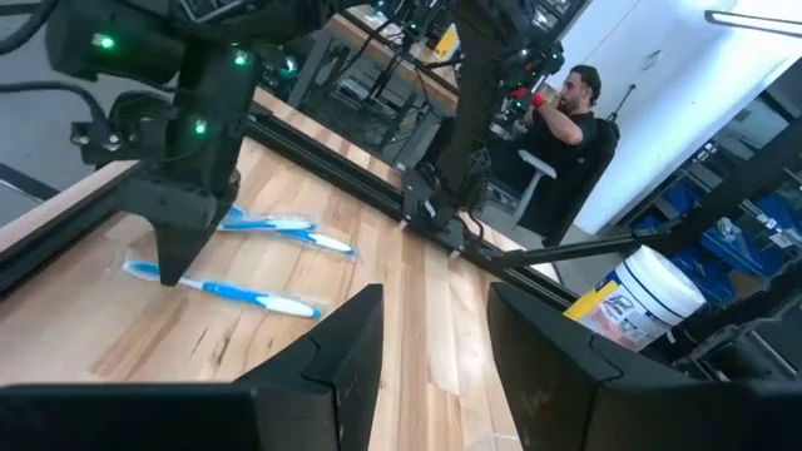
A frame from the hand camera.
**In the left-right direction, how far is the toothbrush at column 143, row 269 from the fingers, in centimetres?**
24.0 to the left

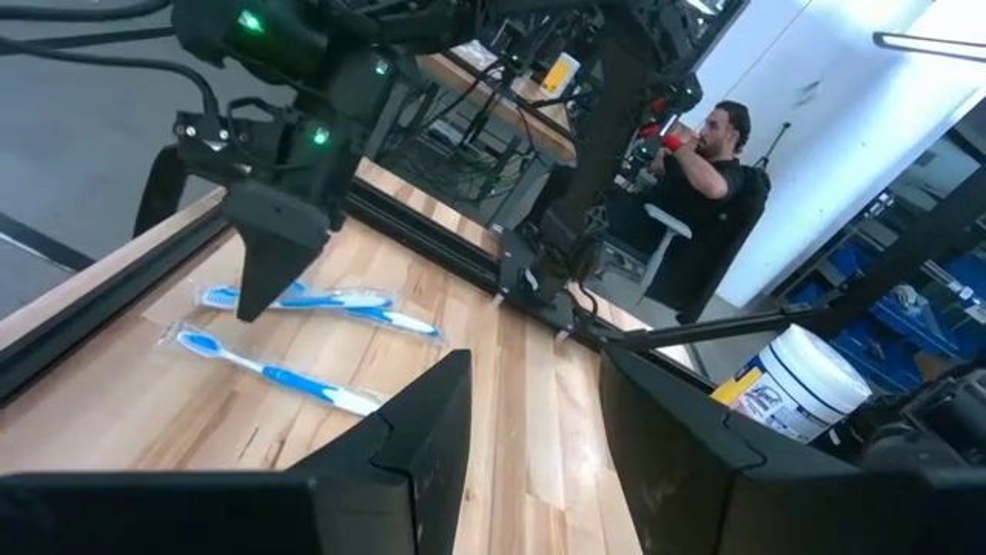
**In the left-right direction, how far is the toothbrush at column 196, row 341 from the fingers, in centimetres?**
24.3 to the left

